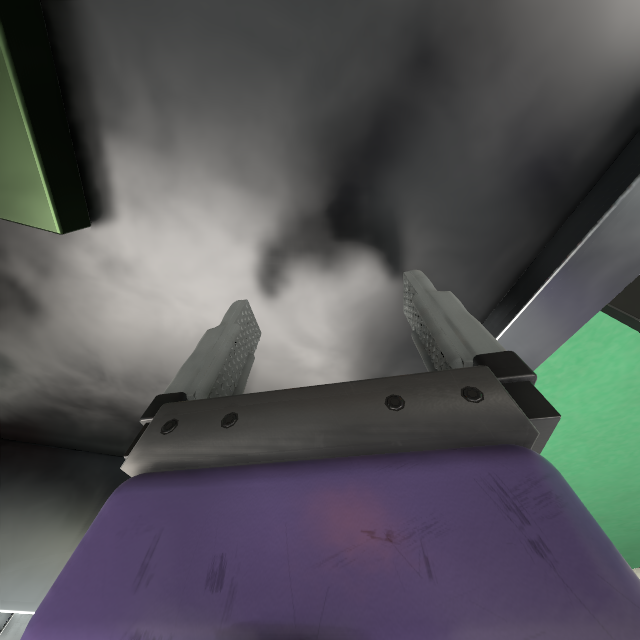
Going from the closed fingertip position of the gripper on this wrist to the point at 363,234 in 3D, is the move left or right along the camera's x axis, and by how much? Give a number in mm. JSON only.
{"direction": "right", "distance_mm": 24}

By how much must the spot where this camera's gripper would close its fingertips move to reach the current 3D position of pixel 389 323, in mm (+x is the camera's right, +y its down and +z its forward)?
(51, 12, 38)

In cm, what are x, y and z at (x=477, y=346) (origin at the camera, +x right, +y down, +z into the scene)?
(5.3, 0.9, 8.0)

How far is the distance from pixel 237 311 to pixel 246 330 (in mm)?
12

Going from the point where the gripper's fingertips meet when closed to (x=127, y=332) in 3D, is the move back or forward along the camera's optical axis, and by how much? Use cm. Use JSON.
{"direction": "forward", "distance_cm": 4.7}

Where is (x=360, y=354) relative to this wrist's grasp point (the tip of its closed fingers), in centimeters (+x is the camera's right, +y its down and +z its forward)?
(3.1, 3.9, 5.6)

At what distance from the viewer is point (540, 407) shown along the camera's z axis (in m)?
0.061

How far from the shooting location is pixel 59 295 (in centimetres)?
18.2

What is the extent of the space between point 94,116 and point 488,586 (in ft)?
0.710

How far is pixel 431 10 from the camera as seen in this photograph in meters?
0.102

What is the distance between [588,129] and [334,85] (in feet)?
0.429

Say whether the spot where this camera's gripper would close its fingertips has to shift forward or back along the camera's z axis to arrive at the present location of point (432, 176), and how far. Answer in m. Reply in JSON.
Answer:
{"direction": "back", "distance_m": 0.018}

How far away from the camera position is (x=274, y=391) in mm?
70

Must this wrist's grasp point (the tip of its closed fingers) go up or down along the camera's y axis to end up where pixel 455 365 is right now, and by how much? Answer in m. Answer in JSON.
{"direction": "down", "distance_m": 0.024}

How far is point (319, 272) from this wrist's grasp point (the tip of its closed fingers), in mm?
28

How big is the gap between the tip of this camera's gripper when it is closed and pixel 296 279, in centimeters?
3.4

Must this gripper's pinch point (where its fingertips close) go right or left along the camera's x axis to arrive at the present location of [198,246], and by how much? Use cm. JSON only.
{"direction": "left", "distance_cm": 8.4}

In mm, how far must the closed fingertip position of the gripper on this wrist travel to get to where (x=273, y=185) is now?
76

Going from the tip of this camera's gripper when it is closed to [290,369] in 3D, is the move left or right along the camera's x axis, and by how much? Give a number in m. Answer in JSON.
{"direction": "left", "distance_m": 0.031}

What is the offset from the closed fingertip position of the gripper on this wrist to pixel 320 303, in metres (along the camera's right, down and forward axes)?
(-0.004, -0.003, 0.029)
